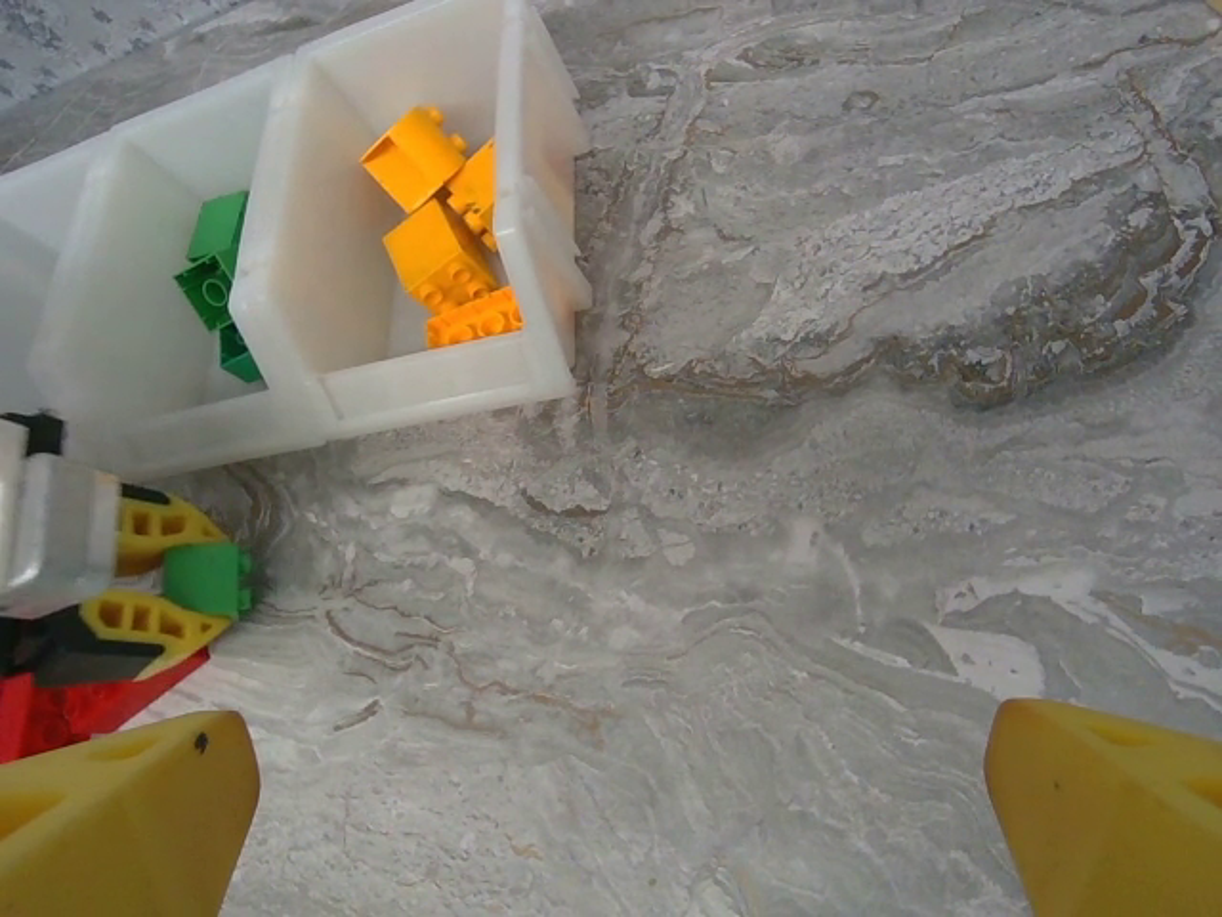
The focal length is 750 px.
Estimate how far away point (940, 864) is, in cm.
21.6
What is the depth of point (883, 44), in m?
0.325
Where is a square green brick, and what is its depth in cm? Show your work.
Position in the image: (205, 577)
Edges: (207, 545), (207, 614)
Size in the image = 614 - 545 = 69 px
Actual size ≈ 3.0 cm
Depth = focal length * actual size / size in the image = 750 * 3.0 / 69 = 32.6 cm
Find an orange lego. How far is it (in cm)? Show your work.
Position in the image: (413, 157)
Edges: (385, 188), (442, 131)
Size in the image = sqrt((442 - 385)^2 + (188 - 131)^2) = 81 px
Actual size ≈ 3.7 cm
Depth = focal length * actual size / size in the image = 750 * 3.7 / 81 = 34.3 cm
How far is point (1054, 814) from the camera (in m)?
0.081
